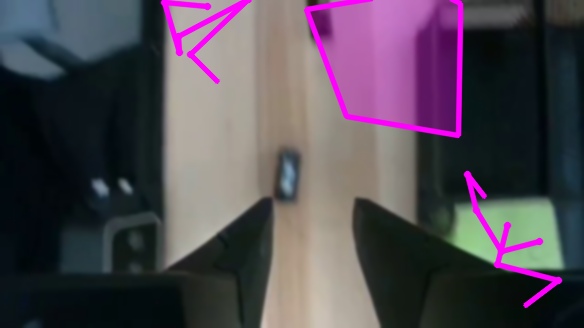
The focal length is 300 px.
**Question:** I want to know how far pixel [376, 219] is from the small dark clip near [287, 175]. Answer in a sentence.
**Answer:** Measured in 3D, the distance from pixel [376, 219] to the small dark clip near [287, 175] is 4 in.

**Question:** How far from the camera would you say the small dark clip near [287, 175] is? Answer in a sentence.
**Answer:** The distance between the lens and the small dark clip near [287, 175] is 7 in.

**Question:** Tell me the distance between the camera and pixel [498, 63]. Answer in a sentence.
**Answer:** Pixel [498, 63] has a depth from the camera of 7 in.

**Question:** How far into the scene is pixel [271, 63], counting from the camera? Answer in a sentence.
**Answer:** The range from the camera to pixel [271, 63] is 8 in.

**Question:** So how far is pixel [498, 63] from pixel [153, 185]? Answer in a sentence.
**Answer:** The straight-line distance between pixel [498, 63] and pixel [153, 185] is 9 in.

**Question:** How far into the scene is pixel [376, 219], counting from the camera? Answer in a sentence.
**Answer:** In this image, the depth of pixel [376, 219] is roughly 3 in.

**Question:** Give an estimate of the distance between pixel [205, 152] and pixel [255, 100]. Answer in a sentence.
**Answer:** The segment joining pixel [205, 152] and pixel [255, 100] has a length of 2 in.

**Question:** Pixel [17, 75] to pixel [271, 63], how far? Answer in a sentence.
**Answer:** The segment joining pixel [17, 75] and pixel [271, 63] has a length of 7 in.

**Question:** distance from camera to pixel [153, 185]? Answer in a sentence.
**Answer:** The distance from the camera to pixel [153, 185] comes out to 8 in.

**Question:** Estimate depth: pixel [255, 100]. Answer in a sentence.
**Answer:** Pixel [255, 100] appears at a camera distance of 8 in.

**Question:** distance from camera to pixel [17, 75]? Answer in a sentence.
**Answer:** From where the picture was taken, pixel [17, 75] is about 8 in away.

